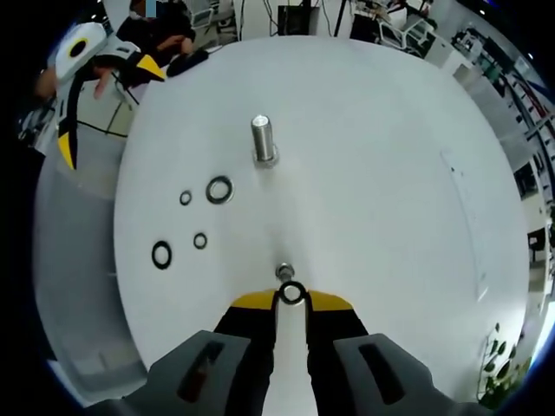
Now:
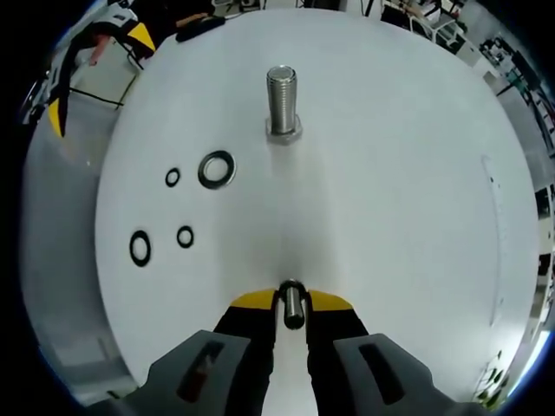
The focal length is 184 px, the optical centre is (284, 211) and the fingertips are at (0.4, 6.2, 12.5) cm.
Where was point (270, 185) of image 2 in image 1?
[260, 198]
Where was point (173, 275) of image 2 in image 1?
[191, 272]
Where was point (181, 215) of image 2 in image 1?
[195, 225]
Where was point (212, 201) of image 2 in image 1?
[219, 213]
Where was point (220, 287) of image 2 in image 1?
[227, 285]
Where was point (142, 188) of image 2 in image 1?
[159, 207]
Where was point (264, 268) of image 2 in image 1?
[263, 270]
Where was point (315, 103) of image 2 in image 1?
[292, 125]
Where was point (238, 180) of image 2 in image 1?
[237, 197]
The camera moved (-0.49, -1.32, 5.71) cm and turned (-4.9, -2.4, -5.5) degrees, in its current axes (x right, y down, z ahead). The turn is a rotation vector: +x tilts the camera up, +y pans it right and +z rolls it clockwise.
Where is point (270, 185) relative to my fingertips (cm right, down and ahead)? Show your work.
In image 1: (260, 198)
Lens distortion: small
Corrected for the turn = (260, 198) rotated by (4.9, 2.4, 5.5) degrees = (270, 180)
Parallax in y = 180 - 185 = -5 px, too small to triangulate
Estimated depth ≈ 14.8 cm
Right of the camera = (x - centre x) · depth / focal length = (270 - 284) · 14.8 / 184 = -1.1 cm
Down from the camera = (y - centre y) · depth / focal length = (185 - 211) · 14.8 / 184 = -2.1 cm
From the fingertips = (right, down, depth) - fingertips = (-1.1, -2.1, 14.8) - (0.4, 6.2, 12.5) = (-1.5, -8.3, 2.3) cm
Is that point where the fingertips would close? no
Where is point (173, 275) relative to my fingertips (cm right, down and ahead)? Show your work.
In image 1: (191, 272)
Lens distortion: too large to triangulate
Estimated depth ≈ 13.5 cm
Right of the camera ≈ -9.8 cm
Down from the camera ≈ 5.6 cm
From the fingertips = (right, down, depth) - fingertips = (-9.8, 5.6, 13.5) - (0.4, 6.2, 12.5) = (-10.2, -0.6, 1.0) cm
Is that point where the fingertips would close? no
